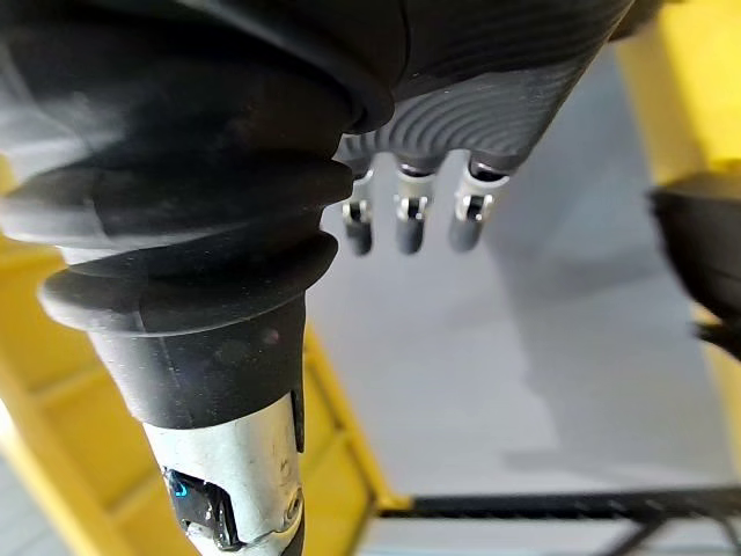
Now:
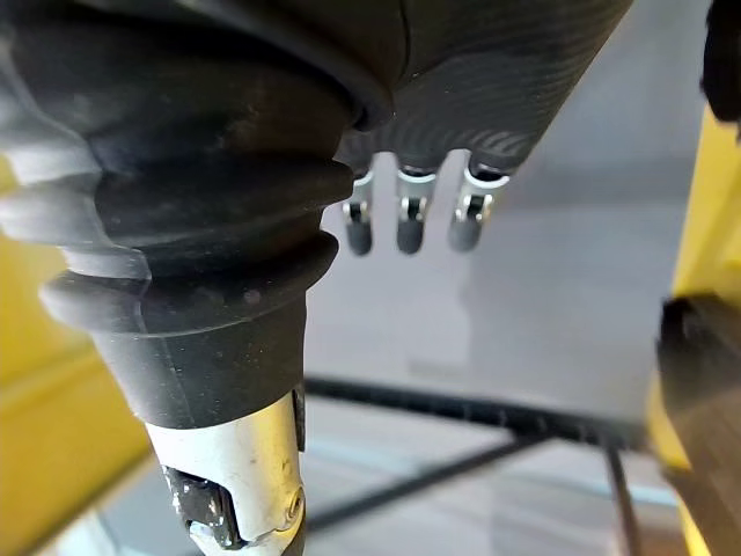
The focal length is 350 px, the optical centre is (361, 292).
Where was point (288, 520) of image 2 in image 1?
on the gripper
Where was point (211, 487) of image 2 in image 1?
on the gripper
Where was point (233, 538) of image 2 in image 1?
on the gripper
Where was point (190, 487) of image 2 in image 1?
on the gripper
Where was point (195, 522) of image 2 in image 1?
on the gripper
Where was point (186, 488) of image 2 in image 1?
on the gripper
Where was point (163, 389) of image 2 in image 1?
on the gripper
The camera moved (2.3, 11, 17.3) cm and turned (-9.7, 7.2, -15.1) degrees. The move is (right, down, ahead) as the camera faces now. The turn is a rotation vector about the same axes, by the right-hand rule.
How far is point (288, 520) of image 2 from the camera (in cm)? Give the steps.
In image 1: it moves with the camera, so can't triangulate
Depth ≈ 9.7 cm
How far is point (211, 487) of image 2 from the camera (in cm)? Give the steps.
In image 1: it moves with the camera, so can't triangulate
Depth ≈ 8.6 cm
